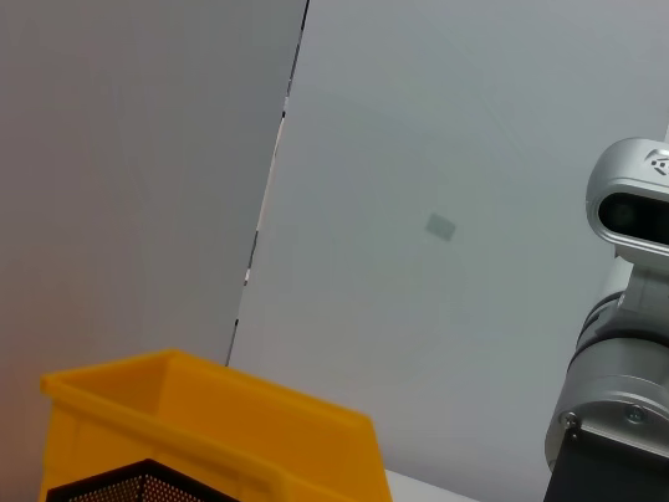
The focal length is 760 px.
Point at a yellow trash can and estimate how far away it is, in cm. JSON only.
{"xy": [291, 454], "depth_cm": 57.4}
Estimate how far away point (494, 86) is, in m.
0.78
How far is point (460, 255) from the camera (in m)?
0.80
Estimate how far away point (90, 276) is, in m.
0.58
